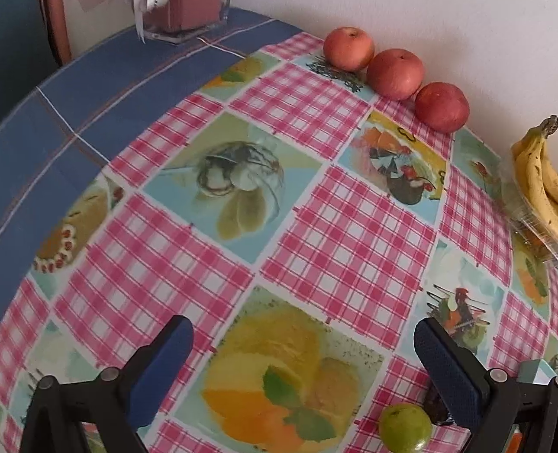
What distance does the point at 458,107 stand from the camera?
265mm

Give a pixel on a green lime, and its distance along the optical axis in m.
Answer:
[405, 428], 0.125 m

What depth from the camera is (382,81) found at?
295mm

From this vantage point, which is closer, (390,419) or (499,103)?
(390,419)

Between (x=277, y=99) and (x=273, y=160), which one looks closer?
(x=273, y=160)

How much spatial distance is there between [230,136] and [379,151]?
0.506ft

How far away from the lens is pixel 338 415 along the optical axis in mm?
153

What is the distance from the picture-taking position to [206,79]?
0.27 m

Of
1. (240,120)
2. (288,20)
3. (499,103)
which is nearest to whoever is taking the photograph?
(240,120)

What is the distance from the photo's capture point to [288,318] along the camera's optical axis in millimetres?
180

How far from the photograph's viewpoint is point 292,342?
0.17 m

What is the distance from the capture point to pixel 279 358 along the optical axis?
167 mm

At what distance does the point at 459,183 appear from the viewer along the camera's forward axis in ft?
0.88

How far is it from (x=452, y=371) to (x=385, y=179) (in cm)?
20.9

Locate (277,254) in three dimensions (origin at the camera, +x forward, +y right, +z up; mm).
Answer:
(199, -1, -21)

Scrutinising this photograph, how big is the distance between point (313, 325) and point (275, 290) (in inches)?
1.46

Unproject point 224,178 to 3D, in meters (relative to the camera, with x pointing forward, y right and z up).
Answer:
(0.220, -0.046, 0.040)

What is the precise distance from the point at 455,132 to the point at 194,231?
38.9 cm
